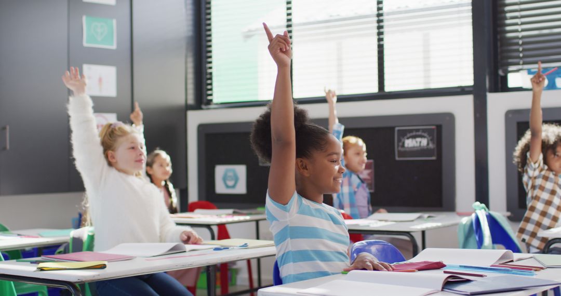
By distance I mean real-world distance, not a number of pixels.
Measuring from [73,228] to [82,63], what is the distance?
110 centimetres

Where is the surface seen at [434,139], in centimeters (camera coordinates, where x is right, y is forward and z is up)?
(99, 434, 6)

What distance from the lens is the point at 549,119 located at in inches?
156

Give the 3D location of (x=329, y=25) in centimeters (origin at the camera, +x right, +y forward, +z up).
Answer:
(35, 487, 89)

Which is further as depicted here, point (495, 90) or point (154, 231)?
point (495, 90)

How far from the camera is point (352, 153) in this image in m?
4.04

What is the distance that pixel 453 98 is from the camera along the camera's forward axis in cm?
430

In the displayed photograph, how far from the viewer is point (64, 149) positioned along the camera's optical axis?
4.38 m

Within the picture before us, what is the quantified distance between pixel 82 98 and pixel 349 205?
1738 millimetres

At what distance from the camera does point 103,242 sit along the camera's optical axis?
109 inches

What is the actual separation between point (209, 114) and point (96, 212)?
2.49 m

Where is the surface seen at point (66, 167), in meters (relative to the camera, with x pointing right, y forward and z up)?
(-1.39, 4.38, -0.13)

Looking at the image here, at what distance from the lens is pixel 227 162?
5191 mm

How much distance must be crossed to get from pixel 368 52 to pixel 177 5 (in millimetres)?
1604

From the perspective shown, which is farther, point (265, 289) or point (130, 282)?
point (130, 282)

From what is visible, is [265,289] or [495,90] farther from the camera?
[495,90]

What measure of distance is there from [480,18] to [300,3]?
4.58 feet

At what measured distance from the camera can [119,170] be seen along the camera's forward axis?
9.73 feet

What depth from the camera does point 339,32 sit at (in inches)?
190

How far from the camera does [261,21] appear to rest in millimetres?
5184

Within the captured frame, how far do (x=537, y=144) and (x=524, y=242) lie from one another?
51cm

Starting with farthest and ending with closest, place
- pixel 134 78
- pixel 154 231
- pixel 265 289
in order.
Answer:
pixel 134 78, pixel 154 231, pixel 265 289

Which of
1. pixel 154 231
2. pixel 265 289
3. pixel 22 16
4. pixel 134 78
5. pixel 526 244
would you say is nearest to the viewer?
pixel 265 289
